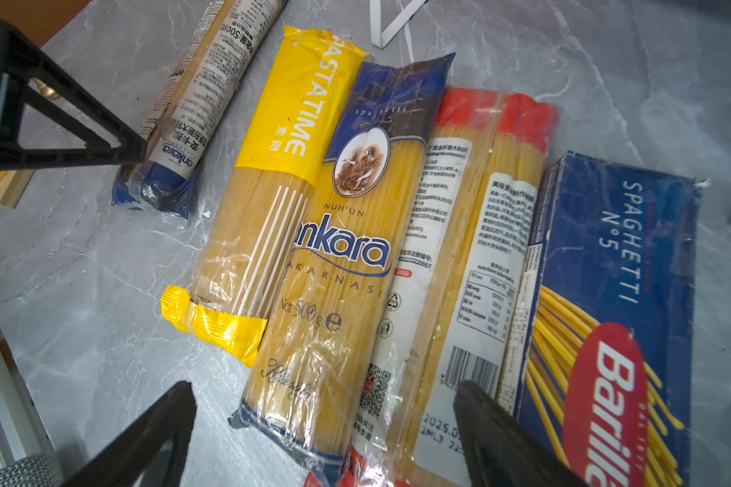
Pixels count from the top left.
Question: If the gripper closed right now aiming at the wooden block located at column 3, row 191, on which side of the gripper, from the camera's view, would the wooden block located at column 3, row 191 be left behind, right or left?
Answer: left

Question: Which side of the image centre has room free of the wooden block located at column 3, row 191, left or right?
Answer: right

